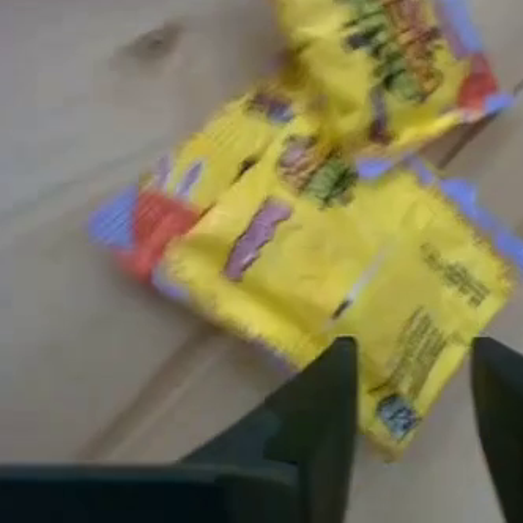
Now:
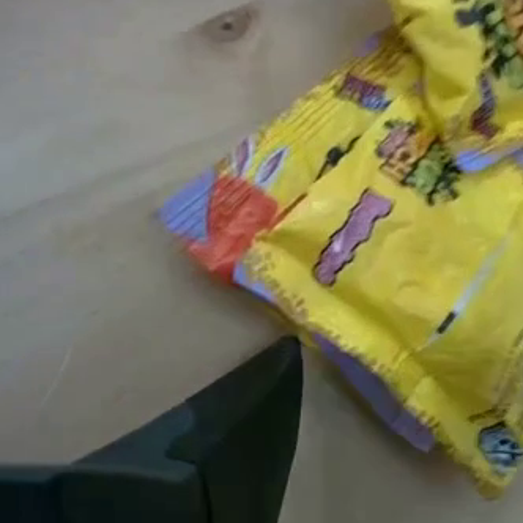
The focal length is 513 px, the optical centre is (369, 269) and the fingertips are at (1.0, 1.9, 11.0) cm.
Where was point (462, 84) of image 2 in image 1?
[355, 101]
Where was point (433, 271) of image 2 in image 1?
[329, 265]
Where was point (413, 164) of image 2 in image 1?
[312, 173]
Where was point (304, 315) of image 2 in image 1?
[216, 309]
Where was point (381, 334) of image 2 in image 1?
[284, 321]
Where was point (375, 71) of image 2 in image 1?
[281, 87]
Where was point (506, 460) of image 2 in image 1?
[403, 426]
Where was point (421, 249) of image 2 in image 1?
[318, 247]
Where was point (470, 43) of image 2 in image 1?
[359, 65]
